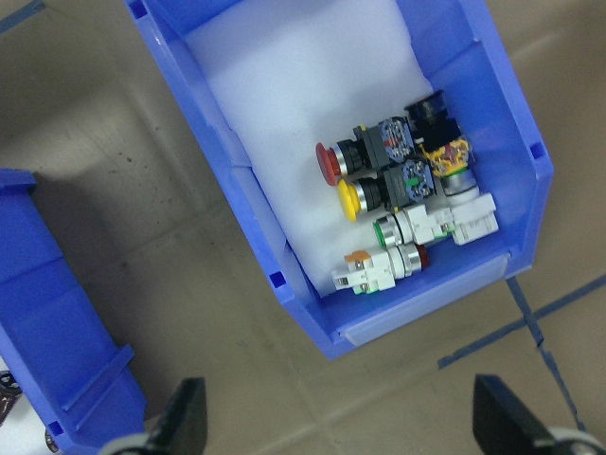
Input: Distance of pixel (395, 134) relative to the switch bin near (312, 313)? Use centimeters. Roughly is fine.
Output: I'd say 15 centimeters.
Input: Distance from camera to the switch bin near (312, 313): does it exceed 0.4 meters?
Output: No
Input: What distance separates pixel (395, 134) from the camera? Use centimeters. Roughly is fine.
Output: Depth: 35 centimeters.
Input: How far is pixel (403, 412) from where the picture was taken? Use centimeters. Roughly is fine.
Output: 43 centimeters or so.
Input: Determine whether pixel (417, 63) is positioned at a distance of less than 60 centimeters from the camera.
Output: Yes
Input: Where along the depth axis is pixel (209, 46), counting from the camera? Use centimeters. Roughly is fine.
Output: Approximately 37 centimeters.
